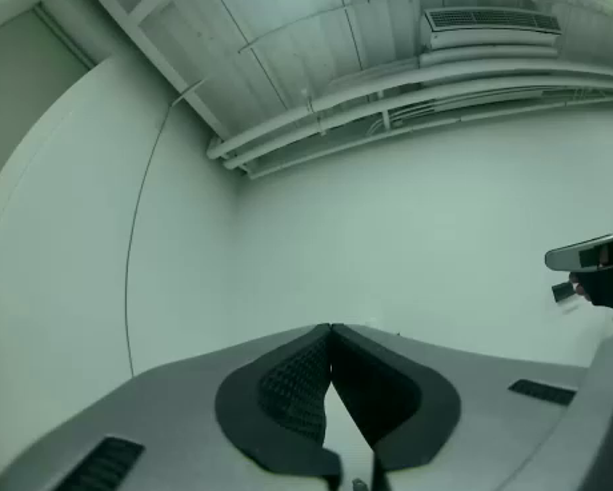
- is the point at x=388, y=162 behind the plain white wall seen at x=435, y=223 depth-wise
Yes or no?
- yes
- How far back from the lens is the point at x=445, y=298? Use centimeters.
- approx. 100cm
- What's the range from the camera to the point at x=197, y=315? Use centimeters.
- approx. 133cm
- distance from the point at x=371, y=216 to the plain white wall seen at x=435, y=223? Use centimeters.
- approx. 45cm
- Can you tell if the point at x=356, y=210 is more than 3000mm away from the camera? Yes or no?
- no
